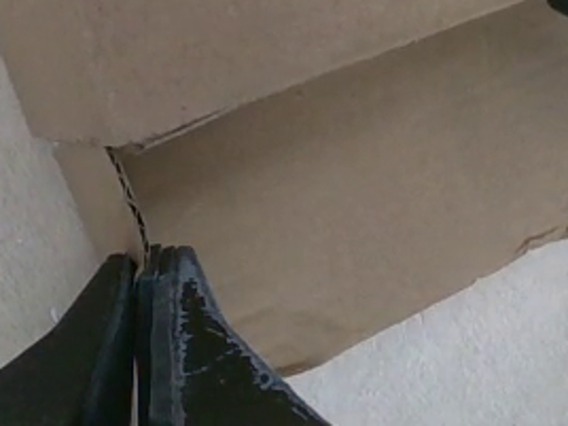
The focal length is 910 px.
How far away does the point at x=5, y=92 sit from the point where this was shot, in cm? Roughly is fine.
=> The depth is 17 cm.
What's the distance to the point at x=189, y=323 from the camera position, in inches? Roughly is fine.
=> 4 in from the camera.
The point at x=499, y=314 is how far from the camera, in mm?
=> Roughly 220 mm.
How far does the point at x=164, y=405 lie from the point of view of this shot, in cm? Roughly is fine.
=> Maybe 9 cm.
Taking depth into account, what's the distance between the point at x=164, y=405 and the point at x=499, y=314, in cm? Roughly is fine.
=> Estimated: 15 cm.
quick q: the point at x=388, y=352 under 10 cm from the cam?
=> No
